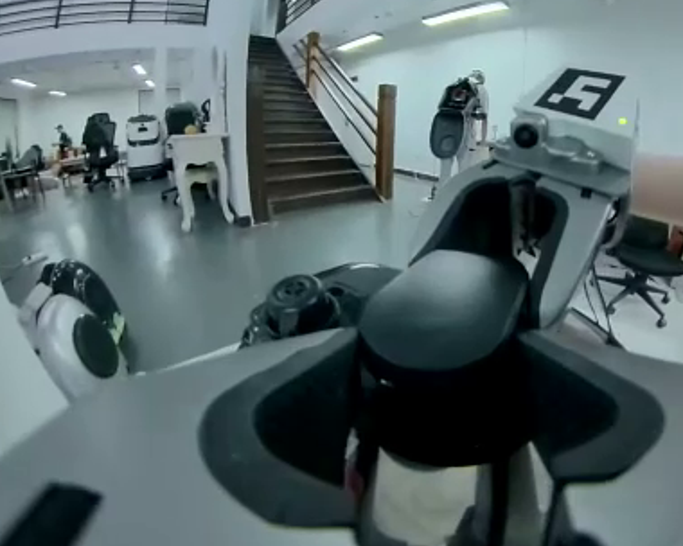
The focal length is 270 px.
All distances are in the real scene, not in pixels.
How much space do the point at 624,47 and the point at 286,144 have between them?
386.6 centimetres

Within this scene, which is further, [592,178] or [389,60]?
[389,60]

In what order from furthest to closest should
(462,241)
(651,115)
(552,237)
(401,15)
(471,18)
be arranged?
(401,15) > (471,18) > (651,115) > (462,241) > (552,237)

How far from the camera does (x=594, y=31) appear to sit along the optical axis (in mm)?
1138

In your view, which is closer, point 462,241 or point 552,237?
point 552,237

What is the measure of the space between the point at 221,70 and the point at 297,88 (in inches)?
83.64

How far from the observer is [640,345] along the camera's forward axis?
1.03m

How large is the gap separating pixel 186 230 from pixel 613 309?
3350 millimetres

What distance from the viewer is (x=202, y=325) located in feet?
4.50

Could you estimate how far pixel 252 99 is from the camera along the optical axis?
6.252 ft

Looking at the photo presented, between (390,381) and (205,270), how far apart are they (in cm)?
192.1

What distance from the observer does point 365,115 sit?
308.5cm

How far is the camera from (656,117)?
104.4 centimetres

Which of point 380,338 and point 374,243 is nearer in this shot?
point 380,338

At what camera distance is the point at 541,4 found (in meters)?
1.41

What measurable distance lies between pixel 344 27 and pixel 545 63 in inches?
133.95

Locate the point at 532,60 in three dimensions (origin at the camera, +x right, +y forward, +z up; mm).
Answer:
(1982, 1823, 2309)

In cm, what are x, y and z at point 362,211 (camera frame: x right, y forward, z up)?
(18.8, 265.3, 60.5)

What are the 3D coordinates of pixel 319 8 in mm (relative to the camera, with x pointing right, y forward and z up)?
(-687, 3024, 3923)

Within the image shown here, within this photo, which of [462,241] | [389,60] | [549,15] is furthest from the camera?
[389,60]

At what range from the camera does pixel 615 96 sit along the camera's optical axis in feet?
0.28

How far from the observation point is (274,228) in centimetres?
231.6

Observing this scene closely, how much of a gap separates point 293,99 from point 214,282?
3130mm
